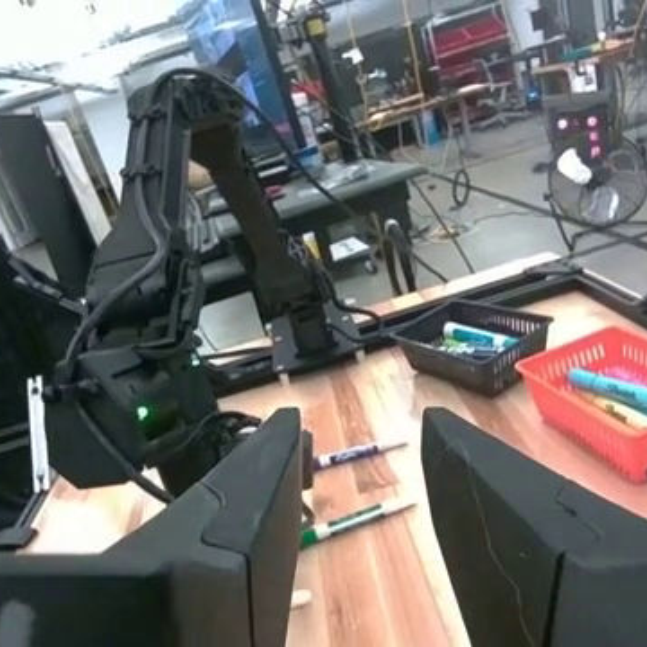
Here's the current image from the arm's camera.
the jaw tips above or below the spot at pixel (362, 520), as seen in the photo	Above
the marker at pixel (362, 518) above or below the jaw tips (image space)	Below
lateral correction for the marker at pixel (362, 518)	Right
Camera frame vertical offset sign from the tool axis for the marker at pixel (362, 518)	Down
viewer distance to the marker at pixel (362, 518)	19.3 inches
